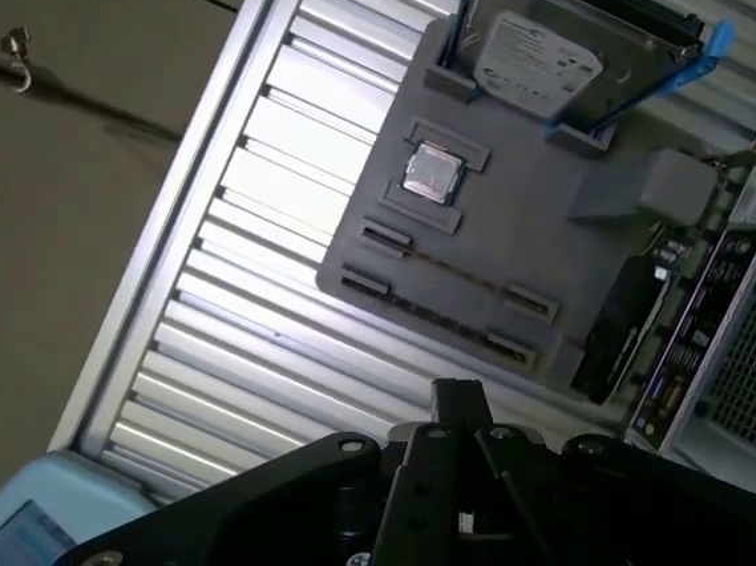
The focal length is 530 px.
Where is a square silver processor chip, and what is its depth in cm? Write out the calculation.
Position in the image: (435, 170)
Edge pixels: (408, 162), (457, 184)
Size in pixels = √((457 - 408)² + (184 - 162)²) = 54 px
Physical size ≈ 3.6 cm
Depth = focal length · physical size / size in pixels = 530 · 3.6 / 54 = 35.3 cm
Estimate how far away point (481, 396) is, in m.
0.154
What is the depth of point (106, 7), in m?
1.119
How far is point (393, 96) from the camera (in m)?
0.370
